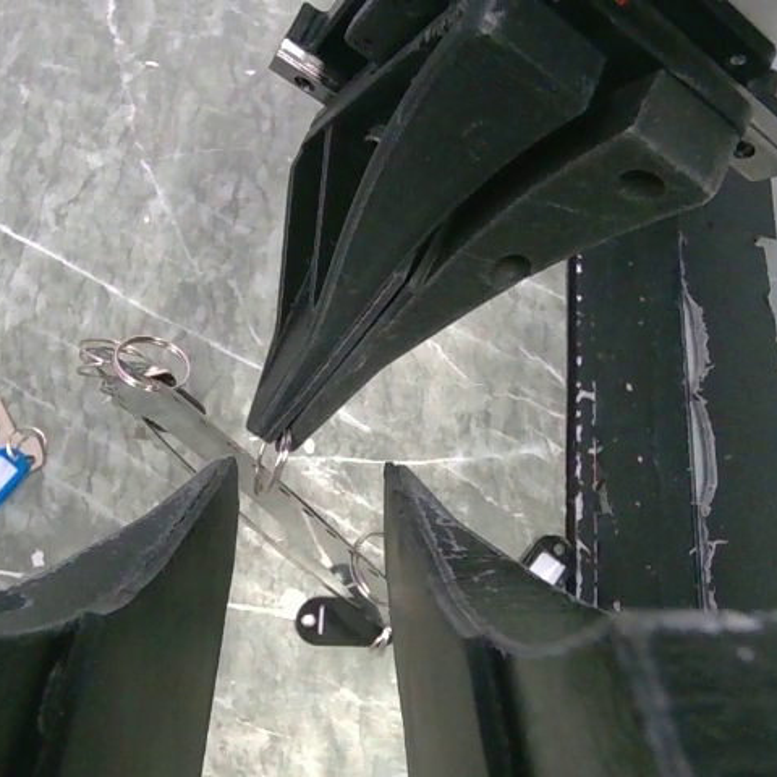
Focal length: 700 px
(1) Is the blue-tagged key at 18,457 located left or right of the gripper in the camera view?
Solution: Left.
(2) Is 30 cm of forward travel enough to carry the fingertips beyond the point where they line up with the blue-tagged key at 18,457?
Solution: Yes.
